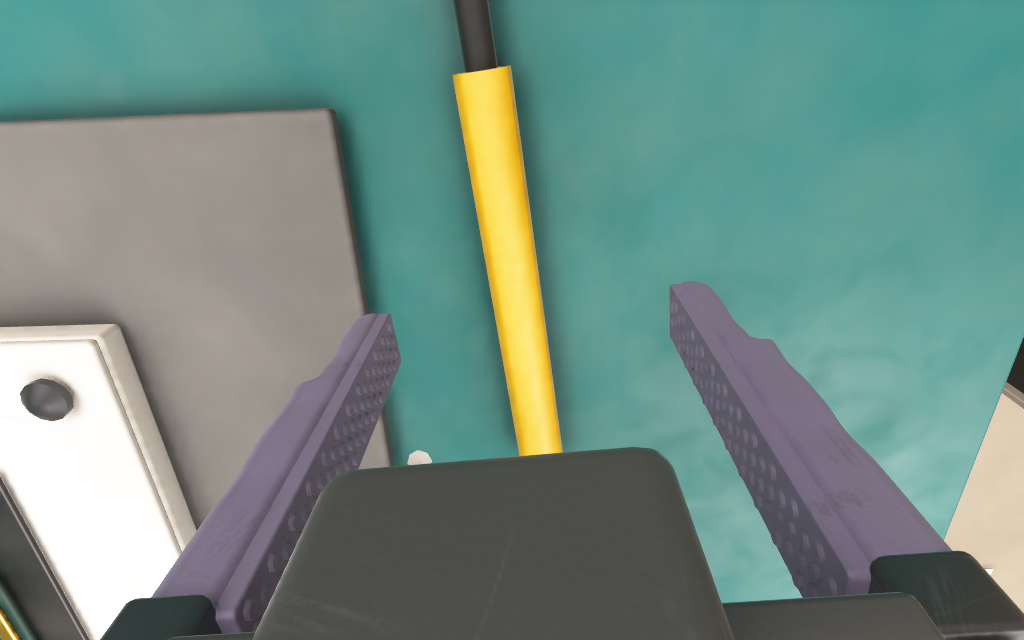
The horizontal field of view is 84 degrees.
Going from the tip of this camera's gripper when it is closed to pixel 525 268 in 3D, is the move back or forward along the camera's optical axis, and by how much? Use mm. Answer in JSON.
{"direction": "forward", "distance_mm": 23}

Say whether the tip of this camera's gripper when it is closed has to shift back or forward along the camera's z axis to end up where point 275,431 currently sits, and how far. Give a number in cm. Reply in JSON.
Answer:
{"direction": "back", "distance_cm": 5.3}

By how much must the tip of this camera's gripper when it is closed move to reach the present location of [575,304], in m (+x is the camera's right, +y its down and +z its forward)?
(0.018, -0.007, 0.046)

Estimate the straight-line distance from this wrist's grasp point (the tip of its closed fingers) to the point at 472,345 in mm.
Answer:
59

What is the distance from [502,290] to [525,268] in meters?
0.011

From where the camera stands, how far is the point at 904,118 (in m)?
0.184

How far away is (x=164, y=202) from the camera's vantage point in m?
0.190

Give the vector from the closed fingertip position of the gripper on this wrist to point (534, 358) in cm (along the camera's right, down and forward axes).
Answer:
(0.3, 1.3, 3.7)

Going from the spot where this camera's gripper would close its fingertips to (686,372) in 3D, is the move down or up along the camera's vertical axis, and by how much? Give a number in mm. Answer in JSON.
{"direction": "down", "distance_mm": 20}

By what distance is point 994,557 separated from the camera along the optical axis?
1.287 meters

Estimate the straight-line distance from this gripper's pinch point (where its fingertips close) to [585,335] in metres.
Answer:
0.057

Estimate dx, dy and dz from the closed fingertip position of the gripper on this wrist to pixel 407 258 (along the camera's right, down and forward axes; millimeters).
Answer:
(-44, -24, 39)

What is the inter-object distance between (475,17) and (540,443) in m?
0.148

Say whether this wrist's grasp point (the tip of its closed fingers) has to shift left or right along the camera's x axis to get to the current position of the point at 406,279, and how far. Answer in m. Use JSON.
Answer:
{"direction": "left", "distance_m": 0.045}

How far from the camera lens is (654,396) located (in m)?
0.232

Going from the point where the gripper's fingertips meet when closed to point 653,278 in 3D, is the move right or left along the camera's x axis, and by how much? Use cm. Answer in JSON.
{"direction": "right", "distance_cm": 4.7}

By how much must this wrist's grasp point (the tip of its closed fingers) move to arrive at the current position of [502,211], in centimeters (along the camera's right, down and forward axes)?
(-0.9, -3.6, 1.3)

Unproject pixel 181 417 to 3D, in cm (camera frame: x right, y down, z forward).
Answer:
(-13.3, 3.9, 22.8)

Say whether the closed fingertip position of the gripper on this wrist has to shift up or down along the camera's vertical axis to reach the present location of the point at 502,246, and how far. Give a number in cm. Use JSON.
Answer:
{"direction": "up", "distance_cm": 2.5}
